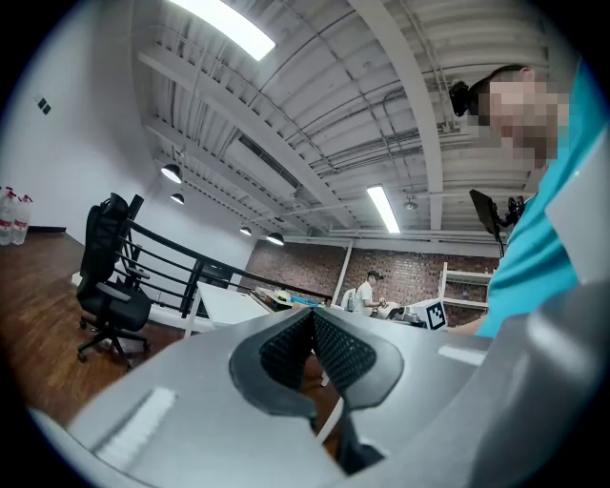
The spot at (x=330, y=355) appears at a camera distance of 78 millimeters.
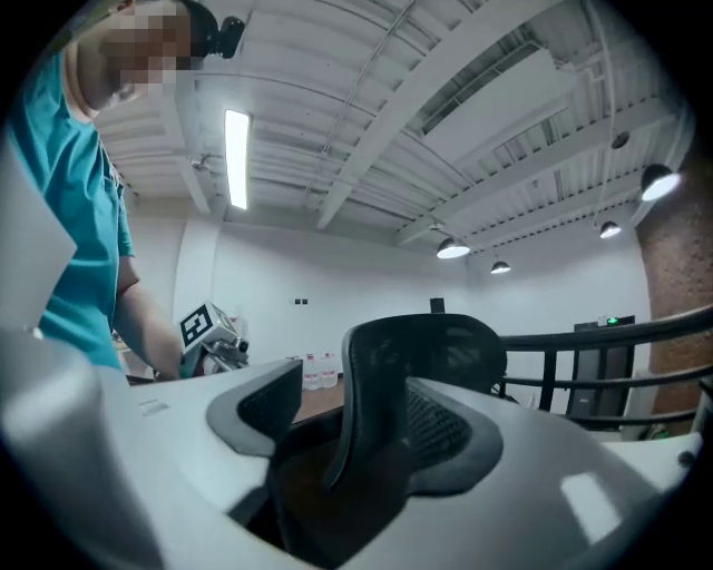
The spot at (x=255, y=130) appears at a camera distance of 1655 millimeters.
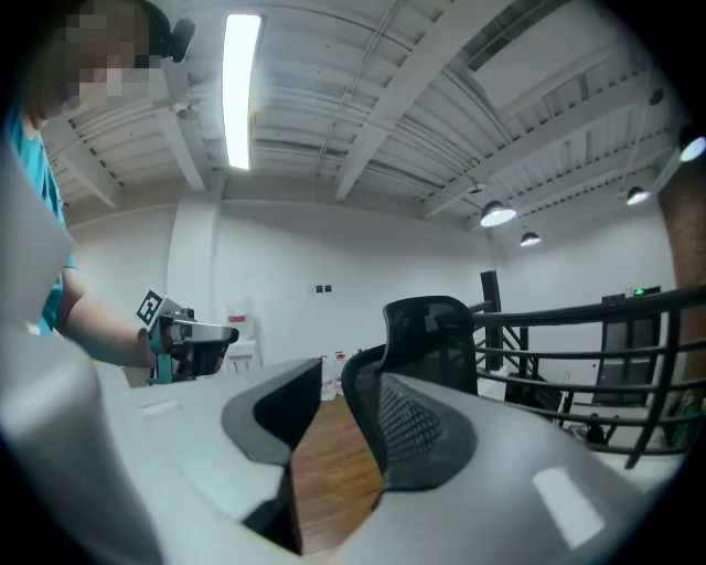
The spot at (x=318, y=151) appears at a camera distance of 2123 millimeters.
